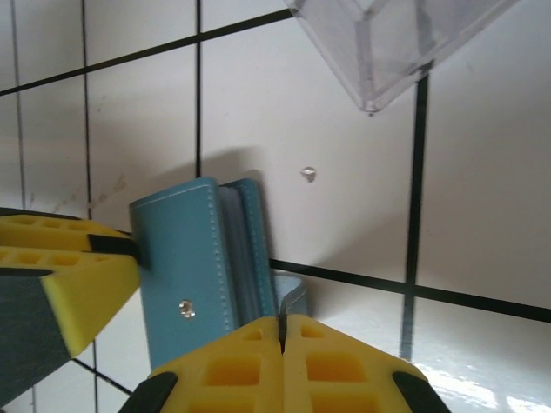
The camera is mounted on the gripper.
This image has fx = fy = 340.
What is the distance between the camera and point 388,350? ~12.0 cm
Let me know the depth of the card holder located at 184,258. ~14.4 cm
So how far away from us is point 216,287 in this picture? ~13.1 cm
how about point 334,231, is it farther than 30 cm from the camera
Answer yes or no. No
